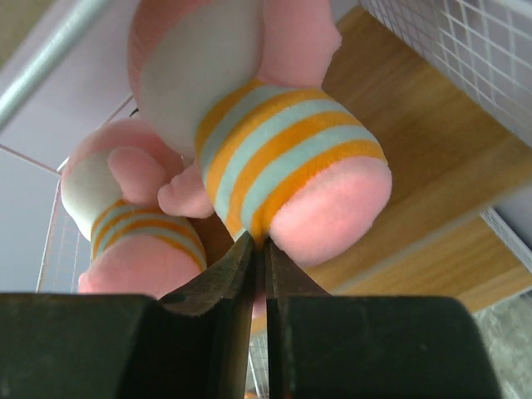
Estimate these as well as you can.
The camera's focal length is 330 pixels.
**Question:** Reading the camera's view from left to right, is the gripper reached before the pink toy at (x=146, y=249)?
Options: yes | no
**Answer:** no

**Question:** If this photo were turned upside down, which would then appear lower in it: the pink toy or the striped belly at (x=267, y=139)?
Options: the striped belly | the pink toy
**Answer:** the striped belly

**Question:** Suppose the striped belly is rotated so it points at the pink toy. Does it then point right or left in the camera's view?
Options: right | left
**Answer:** left

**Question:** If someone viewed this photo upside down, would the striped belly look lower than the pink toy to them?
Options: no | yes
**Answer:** yes

